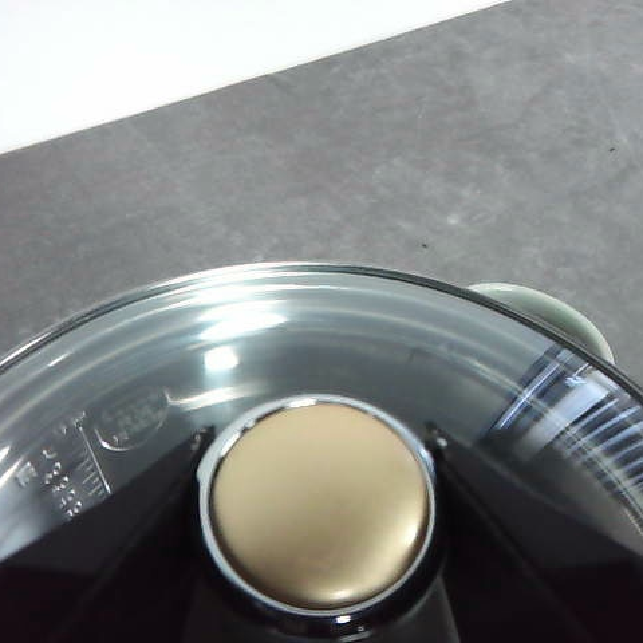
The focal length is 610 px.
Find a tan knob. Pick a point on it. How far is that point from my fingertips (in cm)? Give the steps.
Where the fingertips would meet: at (317, 445), depth ~ 13.3 cm
Tan knob: at (322, 498), depth ~ 10.1 cm
Ahead = object depth - fingertip depth = 10.1 - 13.3 = -3.2 cm
Right of the fingertips ~ 0.1 cm
Down from the fingertips ~ 0.2 cm
Distance = sqrt(ahead**2 + right**2 + down**2) = sqrt((-3.2)**2 + 0.1**2 + 0.2**2) = 3.2 cm
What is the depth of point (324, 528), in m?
0.10
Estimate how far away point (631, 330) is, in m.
0.40
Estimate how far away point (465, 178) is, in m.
0.51
